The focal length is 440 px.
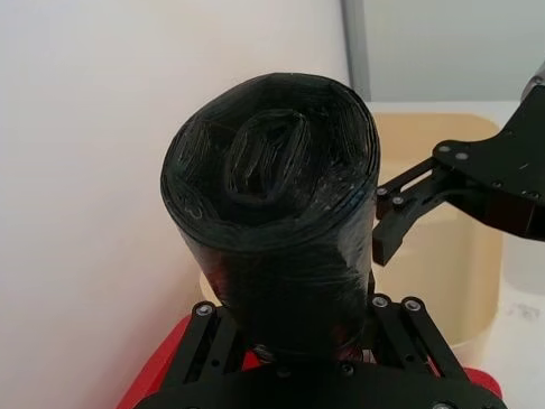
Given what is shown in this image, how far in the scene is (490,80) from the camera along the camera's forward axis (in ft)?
2.60

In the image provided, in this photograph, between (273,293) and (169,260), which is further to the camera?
(169,260)

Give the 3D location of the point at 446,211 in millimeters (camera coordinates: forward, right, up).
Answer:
(514, 207, -8)

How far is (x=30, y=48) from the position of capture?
0.26 m

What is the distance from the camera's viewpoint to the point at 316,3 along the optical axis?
26.41 inches

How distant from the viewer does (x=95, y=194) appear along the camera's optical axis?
0.32m

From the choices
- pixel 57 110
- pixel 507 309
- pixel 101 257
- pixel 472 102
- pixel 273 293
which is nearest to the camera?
pixel 273 293

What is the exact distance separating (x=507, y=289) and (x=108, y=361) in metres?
0.36

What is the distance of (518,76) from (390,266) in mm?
533

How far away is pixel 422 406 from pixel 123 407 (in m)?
0.25

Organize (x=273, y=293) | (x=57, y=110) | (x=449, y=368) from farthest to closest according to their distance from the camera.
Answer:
(x=57, y=110)
(x=449, y=368)
(x=273, y=293)

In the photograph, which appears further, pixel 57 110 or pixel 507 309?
pixel 507 309

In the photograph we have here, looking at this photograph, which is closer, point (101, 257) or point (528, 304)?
point (101, 257)

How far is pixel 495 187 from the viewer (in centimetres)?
18.7

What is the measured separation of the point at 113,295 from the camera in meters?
0.34

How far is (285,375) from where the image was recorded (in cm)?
12.2

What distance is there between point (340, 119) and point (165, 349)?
291mm

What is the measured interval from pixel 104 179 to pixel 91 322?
10.3 centimetres

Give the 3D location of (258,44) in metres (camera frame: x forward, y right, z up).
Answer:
(0.508, -0.016, 0.184)

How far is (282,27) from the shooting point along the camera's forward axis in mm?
561

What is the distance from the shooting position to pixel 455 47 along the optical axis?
2.568 feet

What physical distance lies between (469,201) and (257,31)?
1.217 feet

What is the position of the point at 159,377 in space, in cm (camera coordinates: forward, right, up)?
(32.2, -8.2, -12.6)
